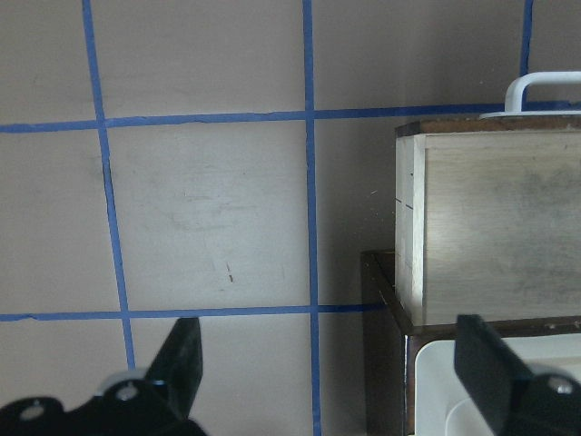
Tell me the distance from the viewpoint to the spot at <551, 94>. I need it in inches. 18.7
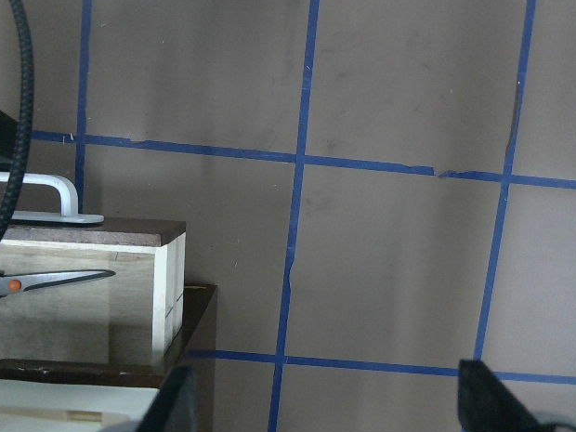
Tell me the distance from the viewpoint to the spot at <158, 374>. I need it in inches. 11.9
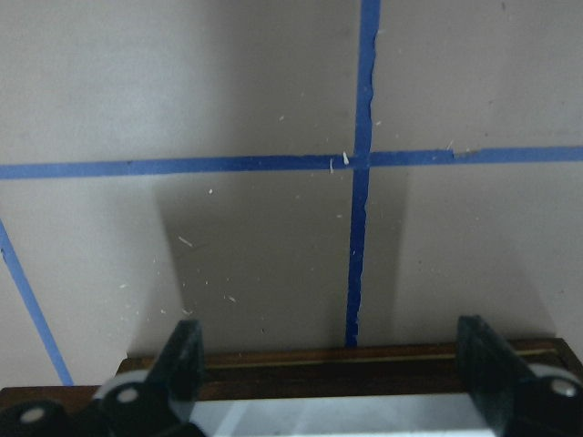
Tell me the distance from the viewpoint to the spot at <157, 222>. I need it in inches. 11.1
